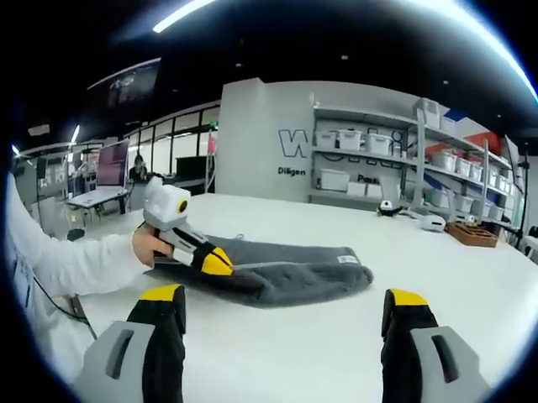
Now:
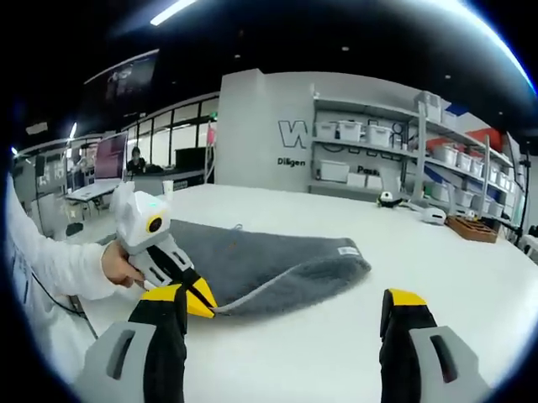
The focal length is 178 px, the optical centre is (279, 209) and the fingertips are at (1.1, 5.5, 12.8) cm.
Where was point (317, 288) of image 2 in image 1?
[317, 294]
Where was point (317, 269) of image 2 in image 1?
[317, 276]
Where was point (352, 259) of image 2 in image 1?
[351, 267]
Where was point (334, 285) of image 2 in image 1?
[334, 292]
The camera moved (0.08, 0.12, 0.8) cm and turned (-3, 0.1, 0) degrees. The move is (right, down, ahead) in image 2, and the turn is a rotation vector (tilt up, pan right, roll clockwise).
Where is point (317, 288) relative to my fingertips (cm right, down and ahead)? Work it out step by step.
Match in image 1: (317, 294)
Lens distortion: small
Without the rotation = (317, 294) rotated by (3, -0.1, 0) degrees = (316, 283)
Shift in y = 283 - 288 = -5 px, too small to triangulate
Depth by eye ≈ 29.1 cm
Right of the camera ≈ 6.8 cm
Down from the camera ≈ 14.2 cm
Offset = (right, down, depth) - fingertips = (6.8, 14.2, 29.1) - (1.1, 5.5, 12.8) = (5.7, 8.7, 16.3) cm
Between the fingers? no
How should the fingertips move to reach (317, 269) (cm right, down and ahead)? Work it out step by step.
Match in image 1: (317, 276)
Lens distortion: small
Without the rotation = (317, 276) rotated by (3, -0.1, 0) degrees = (316, 266)
Shift in y = 266 - 269 = -3 px, too small to triangulate
Depth by eye ≈ 34.0 cm
Right of the camera ≈ 7.7 cm
Down from the camera ≈ 12.1 cm
Offset = (right, down, depth) - fingertips = (7.7, 12.1, 34.0) - (1.1, 5.5, 12.8) = (6.6, 6.6, 21.2) cm
Between the fingers? no
